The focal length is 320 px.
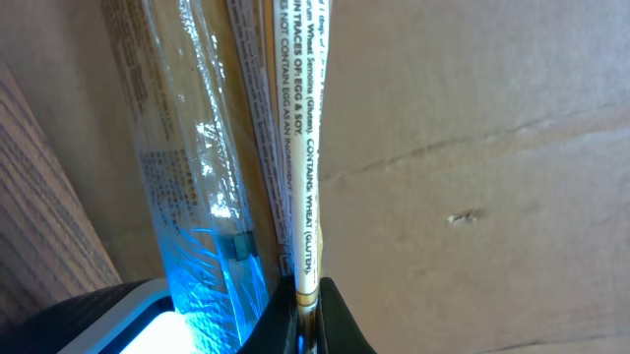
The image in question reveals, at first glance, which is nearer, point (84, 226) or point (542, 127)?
point (542, 127)

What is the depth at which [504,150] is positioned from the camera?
0.567 feet

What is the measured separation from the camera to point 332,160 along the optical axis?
0.188 m

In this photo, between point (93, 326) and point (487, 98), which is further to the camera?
point (487, 98)

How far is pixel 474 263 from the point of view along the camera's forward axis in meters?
0.191

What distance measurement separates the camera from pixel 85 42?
7.58 inches

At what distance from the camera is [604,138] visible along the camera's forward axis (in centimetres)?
16.4

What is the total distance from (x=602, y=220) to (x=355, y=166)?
13.9cm

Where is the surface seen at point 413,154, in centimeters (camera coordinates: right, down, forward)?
(5.7, -1.2, 18.0)

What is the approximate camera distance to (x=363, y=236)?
19.7 cm

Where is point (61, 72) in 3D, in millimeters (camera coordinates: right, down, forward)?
(-158, -65, 200)

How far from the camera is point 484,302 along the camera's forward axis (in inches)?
7.72

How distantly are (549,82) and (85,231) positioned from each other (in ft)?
0.912

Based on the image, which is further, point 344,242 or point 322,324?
point 344,242

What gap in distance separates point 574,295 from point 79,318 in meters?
0.251

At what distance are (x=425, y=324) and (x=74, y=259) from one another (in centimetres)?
22.0

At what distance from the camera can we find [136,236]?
0.719 ft
